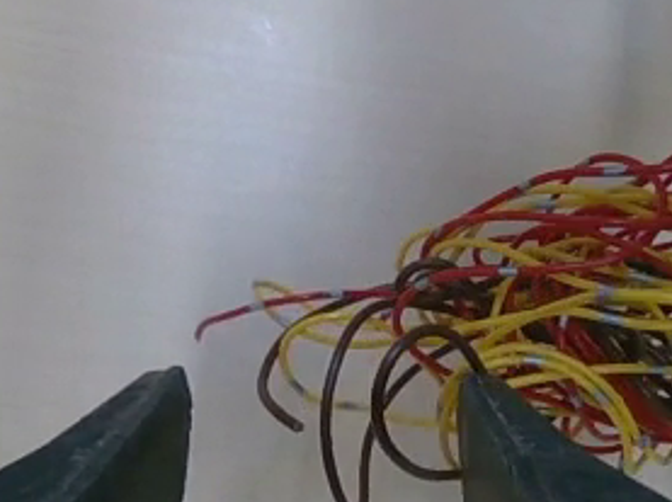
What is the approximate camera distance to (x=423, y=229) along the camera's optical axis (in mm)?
254

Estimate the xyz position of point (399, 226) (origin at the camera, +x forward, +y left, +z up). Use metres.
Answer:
(0.254, -0.017, 0.006)

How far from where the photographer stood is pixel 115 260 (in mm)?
249

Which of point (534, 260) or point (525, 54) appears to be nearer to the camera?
point (534, 260)

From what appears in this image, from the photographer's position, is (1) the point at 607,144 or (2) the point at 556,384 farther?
(1) the point at 607,144

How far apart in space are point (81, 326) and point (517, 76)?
135 mm

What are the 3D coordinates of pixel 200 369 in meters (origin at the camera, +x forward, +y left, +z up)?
(0.245, 0.035, -0.031)

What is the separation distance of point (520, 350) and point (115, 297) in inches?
4.98

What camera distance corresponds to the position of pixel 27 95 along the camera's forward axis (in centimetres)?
25.6

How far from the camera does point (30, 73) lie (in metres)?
0.26

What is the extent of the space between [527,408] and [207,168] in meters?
0.15

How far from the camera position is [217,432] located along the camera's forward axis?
243 millimetres

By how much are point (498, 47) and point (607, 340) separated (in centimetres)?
13.3

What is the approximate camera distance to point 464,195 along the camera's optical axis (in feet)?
0.84

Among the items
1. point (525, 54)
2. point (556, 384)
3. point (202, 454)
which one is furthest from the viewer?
point (525, 54)

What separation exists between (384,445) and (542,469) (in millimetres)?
139

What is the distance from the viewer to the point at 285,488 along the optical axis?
241 millimetres

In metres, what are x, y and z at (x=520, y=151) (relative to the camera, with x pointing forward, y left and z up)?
(0.259, -0.050, 0.027)

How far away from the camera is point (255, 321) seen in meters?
0.25

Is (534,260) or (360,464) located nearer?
(534,260)

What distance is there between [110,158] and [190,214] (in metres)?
0.03

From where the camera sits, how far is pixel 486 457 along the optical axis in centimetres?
11.7

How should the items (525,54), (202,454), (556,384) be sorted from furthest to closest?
(525,54)
(202,454)
(556,384)
